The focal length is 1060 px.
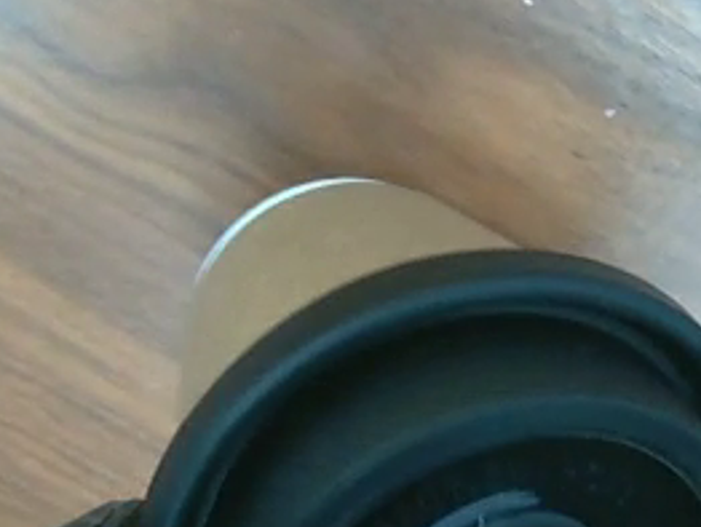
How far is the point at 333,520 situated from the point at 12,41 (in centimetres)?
14.5

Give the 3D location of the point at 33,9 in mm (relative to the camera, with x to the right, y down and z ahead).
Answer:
(-62, -49, 222)

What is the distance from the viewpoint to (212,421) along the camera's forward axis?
13.0cm

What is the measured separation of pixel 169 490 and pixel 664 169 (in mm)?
128

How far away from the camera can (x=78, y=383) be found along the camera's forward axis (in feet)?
0.813

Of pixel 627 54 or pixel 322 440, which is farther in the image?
pixel 627 54

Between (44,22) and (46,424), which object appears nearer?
(44,22)

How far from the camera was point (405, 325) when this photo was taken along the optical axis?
0.129 meters

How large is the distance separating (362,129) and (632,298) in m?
0.097

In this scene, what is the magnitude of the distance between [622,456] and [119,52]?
0.142m

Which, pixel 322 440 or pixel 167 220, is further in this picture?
pixel 167 220

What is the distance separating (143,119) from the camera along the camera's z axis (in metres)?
0.226

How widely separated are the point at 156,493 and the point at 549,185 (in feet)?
0.379

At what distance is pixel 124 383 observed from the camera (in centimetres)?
24.6

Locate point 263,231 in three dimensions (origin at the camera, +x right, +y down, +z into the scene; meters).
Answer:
(-0.017, -0.006, 0.222)

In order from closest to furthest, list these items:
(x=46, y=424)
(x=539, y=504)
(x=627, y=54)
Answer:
(x=539, y=504)
(x=627, y=54)
(x=46, y=424)

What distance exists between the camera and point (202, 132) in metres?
0.225

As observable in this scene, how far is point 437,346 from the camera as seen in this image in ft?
0.421

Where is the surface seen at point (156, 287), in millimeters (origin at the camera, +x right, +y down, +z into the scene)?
(-42, 6, 237)

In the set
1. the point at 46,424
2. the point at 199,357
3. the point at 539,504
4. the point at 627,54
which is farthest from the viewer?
the point at 46,424

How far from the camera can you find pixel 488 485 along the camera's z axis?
12.1 cm

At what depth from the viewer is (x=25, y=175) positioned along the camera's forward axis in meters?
0.233

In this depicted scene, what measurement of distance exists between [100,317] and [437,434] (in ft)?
0.458
